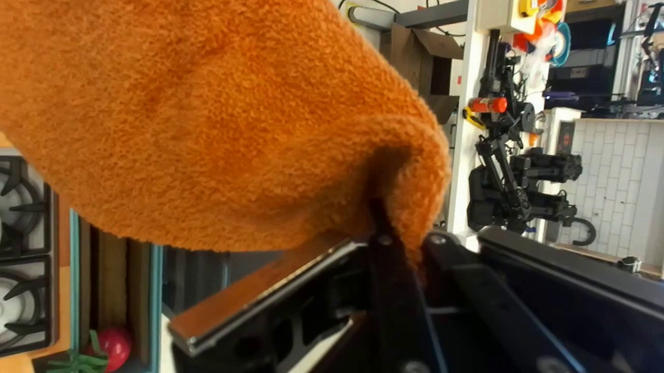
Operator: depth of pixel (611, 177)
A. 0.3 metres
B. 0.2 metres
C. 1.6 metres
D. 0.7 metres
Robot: C
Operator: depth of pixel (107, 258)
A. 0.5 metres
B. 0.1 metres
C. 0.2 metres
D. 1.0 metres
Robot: A
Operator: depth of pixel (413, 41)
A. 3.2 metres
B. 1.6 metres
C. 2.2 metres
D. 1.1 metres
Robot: B
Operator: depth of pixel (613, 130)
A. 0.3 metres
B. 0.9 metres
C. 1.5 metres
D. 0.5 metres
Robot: C
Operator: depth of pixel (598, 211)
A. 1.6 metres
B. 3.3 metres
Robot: A
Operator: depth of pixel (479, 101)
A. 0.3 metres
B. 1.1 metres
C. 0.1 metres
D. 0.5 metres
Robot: B
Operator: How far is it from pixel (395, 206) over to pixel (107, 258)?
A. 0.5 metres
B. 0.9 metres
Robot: A
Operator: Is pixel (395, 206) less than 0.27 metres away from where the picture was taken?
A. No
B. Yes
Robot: B
